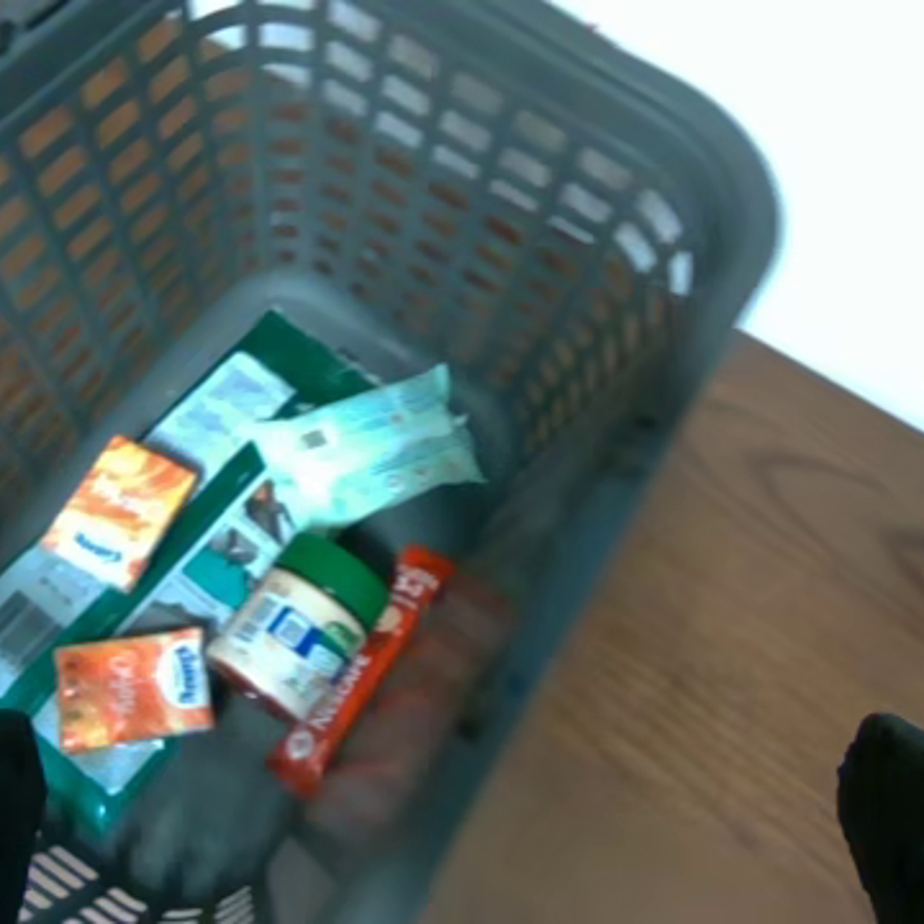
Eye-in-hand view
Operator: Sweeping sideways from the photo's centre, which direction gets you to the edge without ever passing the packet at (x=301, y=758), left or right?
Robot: Right.
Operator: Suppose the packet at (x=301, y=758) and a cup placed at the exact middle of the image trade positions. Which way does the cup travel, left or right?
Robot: Left.
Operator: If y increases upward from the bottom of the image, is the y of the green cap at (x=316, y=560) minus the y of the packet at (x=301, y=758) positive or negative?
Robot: Positive.
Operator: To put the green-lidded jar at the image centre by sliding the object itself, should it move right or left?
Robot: Right.
